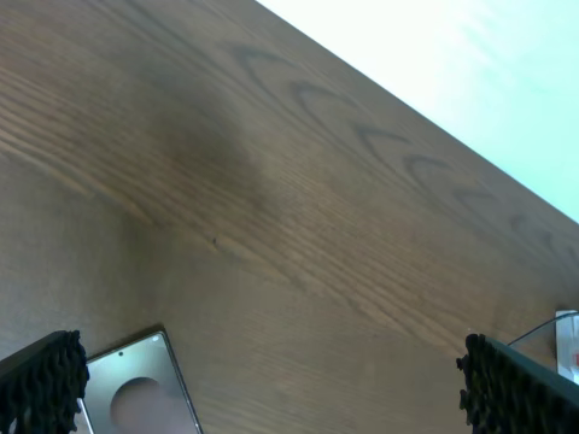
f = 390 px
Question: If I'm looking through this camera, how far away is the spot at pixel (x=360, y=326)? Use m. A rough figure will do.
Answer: Approximately 0.47 m

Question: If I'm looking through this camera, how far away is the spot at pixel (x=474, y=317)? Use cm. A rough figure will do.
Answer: Approximately 56 cm

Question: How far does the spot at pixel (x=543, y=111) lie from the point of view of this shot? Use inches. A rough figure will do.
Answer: Approximately 23 in

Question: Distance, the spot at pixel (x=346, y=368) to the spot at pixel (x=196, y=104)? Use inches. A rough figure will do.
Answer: Approximately 14 in

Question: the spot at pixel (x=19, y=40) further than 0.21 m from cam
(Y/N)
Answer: Y

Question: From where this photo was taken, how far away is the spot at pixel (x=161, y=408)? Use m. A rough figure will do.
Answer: Approximately 0.34 m

